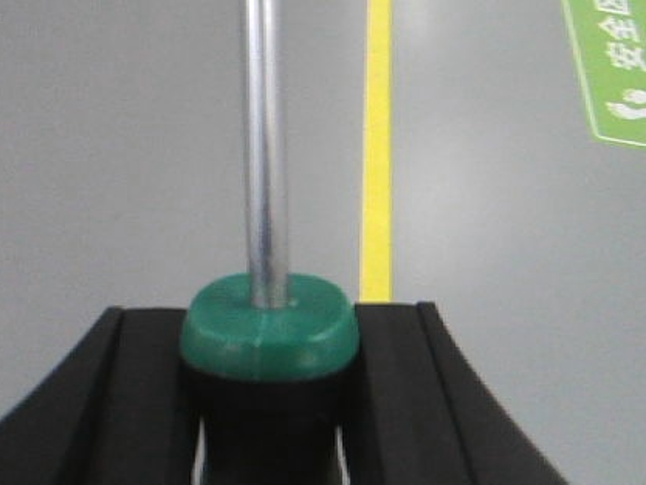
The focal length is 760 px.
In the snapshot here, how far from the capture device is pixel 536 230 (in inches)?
61.70

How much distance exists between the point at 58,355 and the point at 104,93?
23.26 inches

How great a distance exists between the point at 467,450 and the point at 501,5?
2.033m

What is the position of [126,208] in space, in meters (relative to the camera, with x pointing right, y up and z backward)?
(-0.371, 0.063, -1.424)

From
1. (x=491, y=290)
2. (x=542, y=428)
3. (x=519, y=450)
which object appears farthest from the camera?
(x=491, y=290)

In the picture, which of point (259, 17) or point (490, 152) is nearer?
point (259, 17)

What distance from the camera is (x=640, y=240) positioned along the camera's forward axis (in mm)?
1601

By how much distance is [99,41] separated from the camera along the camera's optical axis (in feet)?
5.393

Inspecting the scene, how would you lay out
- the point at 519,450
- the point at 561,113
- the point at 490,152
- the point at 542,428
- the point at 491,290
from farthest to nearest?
the point at 561,113
the point at 490,152
the point at 491,290
the point at 542,428
the point at 519,450

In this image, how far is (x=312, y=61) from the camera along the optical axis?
5.680 ft

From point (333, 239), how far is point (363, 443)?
1.366m

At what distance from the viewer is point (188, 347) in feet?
0.352

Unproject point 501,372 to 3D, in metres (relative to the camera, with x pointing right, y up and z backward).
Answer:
(0.302, -0.220, -1.371)

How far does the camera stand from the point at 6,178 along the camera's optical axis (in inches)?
55.51

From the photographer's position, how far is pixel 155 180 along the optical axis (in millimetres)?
1470

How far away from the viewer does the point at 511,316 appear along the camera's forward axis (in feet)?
4.719

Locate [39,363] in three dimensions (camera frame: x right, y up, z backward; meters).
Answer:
(-0.455, -0.194, -1.231)

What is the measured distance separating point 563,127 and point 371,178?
49.4 centimetres

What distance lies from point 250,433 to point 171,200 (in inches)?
54.14

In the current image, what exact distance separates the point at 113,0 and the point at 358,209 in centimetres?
77.7

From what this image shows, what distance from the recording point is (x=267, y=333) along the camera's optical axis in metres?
0.105

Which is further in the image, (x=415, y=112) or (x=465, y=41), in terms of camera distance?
(x=465, y=41)

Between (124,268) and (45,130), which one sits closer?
(124,268)
